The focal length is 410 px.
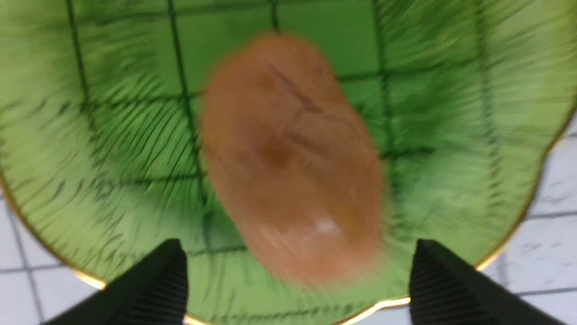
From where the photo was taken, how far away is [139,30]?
0.19 metres

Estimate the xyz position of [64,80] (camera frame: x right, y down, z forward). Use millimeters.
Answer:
(-105, -40, 190)

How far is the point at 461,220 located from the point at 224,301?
4.26 inches

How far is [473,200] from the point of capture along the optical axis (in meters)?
0.18

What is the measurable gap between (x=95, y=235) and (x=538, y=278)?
0.21 meters

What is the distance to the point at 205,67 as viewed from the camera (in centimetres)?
19.3

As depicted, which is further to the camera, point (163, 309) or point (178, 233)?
point (178, 233)

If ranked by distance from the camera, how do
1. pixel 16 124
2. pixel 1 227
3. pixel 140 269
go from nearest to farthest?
1. pixel 140 269
2. pixel 16 124
3. pixel 1 227

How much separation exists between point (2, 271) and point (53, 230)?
2.72 inches

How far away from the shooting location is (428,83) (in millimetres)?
192

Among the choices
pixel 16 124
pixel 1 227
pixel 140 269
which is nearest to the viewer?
pixel 140 269

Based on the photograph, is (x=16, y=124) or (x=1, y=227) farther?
(x=1, y=227)

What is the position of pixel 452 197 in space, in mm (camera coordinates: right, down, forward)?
(73, 14, 185)

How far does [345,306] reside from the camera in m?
0.17

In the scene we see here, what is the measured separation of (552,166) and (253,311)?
0.517 feet

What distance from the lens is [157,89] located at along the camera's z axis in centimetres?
19.4

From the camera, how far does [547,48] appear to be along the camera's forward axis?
0.17 meters

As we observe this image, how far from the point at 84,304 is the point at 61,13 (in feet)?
0.52

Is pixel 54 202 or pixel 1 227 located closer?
pixel 54 202

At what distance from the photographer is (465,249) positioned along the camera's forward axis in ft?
0.56

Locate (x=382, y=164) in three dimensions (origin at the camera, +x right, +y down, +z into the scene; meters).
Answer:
(0.044, -0.002, 0.196)

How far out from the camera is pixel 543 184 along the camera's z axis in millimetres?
199

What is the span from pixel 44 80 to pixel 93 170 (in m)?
0.04
